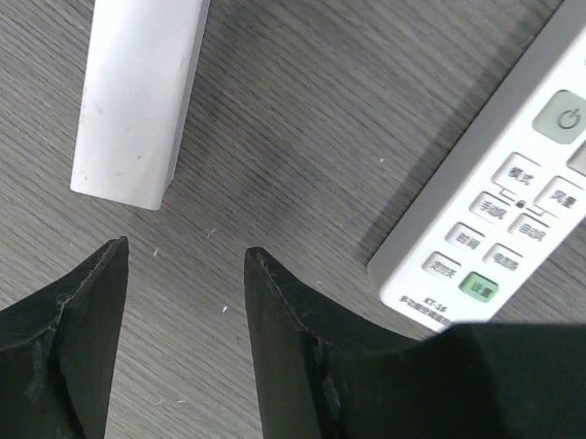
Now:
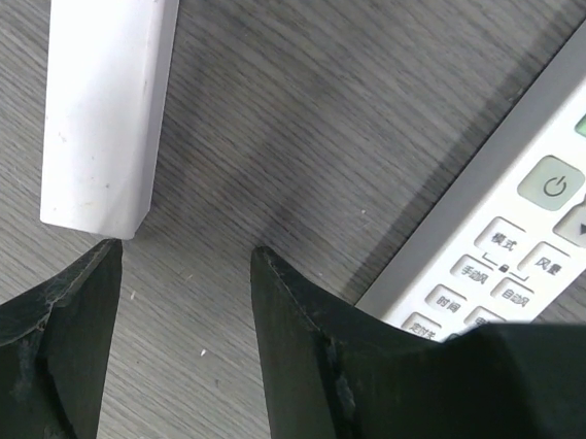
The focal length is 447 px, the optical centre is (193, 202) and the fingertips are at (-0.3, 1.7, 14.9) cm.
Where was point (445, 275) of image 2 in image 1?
[464, 213]
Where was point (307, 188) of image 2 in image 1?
[327, 137]
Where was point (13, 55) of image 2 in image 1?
[42, 12]
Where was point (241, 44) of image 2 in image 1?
out of view
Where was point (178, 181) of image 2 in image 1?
[203, 135]
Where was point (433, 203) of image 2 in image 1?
[448, 150]
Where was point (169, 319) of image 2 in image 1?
[191, 276]
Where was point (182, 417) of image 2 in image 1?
[203, 377]
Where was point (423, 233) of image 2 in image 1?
[438, 181]
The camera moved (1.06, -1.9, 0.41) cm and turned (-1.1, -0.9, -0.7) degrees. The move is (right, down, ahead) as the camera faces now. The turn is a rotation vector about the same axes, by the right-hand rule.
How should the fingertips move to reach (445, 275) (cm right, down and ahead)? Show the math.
In image 1: (464, 213)
Lens distortion: small
Corrected for the turn = (464, 213) rotated by (1.1, 0.9, 0.7) degrees = (473, 208)
Parallax in y = 208 - 275 = -67 px
Pixels from centre = 208 - 202 = 6 px
Depth = (focal length * move down - pixels from centre * move ahead) / parallax = (447 * (-1.9) - 6 * 0.41) / (-67) = (-849.3 - 2.46) / (-67) = -851.76 / (-67) = 12.7 cm
Right of the camera = (x - centre x) * depth / focal length = (445 - 193) * 12.7 / 447 = 7.2 cm
Down from the camera = (y - centre y) * depth / focal length = (275 - 202) * 12.7 / 447 = 2.1 cm
From the fingertips = (right, down, depth) - fingertips = (7.2, 2.1, 12.7) - (-0.3, 1.7, 14.9) = (7.5, 0.4, -2.2) cm
If I closed now, would that point be between the fingertips? no
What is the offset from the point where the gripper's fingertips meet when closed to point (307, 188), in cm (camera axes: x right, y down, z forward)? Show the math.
In image 1: (327, 137)
Lens distortion: small
Corrected for the turn = (327, 137) rotated by (1.1, 0.9, 0.7) degrees = (336, 130)
Parallax in y = 130 - 188 = -58 px
Pixels from centre = 130 - 202 = -72 px
Depth = (focal length * move down - pixels from centre * move ahead) / parallax = (447 * (-1.9) - (-72) * 0.41) / (-58) = (-849.3 - (-29.52)) / (-58) = -819.78 / (-58) = 14.1 cm
Right of the camera = (x - centre x) * depth / focal length = (307 - 193) * 14.1 / 447 = 3.6 cm
Down from the camera = (y - centre y) * depth / focal length = (188 - 202) * 14.1 / 447 = -0.4 cm
From the fingertips = (right, down, depth) - fingertips = (3.6, -0.4, 14.1) - (-0.3, 1.7, 14.9) = (3.9, -2.1, -0.8) cm
If I closed now, would that point be between the fingertips? no
